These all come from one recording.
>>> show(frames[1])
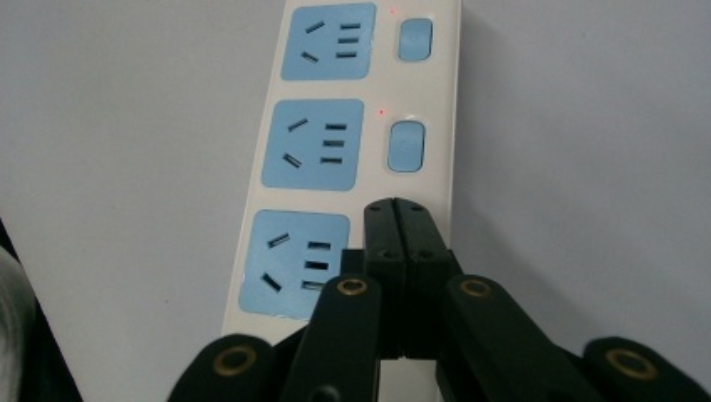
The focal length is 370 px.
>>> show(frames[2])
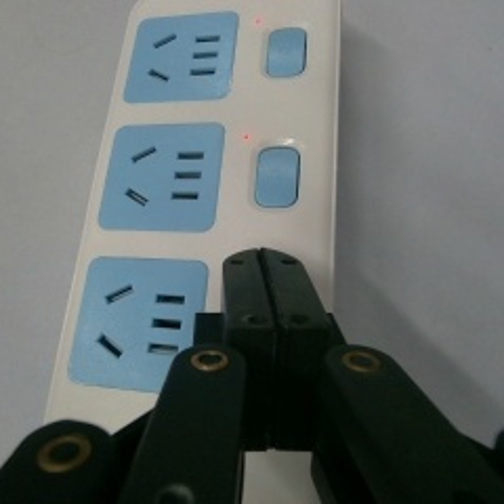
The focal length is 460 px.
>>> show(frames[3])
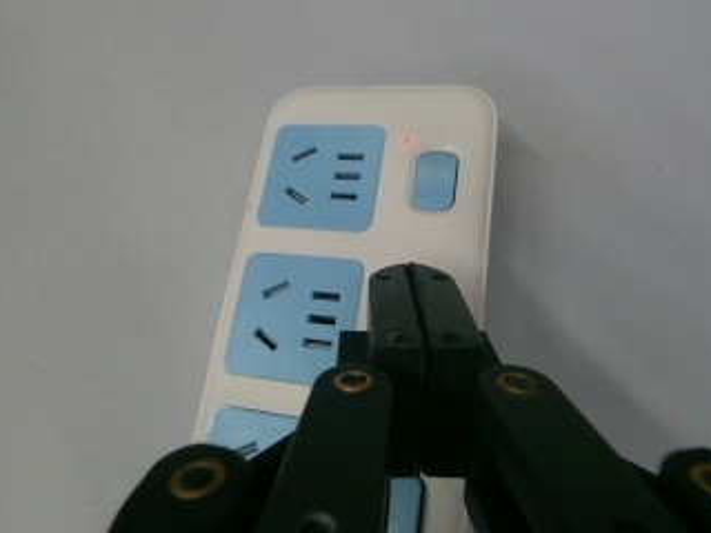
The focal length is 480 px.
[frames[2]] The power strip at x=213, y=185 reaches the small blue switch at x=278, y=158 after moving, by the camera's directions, 0.018 metres right, 0.007 metres up and 0.001 metres back.
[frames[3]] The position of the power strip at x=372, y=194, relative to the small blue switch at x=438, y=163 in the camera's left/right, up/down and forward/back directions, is 0.018 metres left, 0.008 metres down and 0.001 metres forward.
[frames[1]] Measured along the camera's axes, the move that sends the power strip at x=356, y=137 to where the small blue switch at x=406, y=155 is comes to 0.016 metres right, 0.006 metres down and 0.005 metres back.
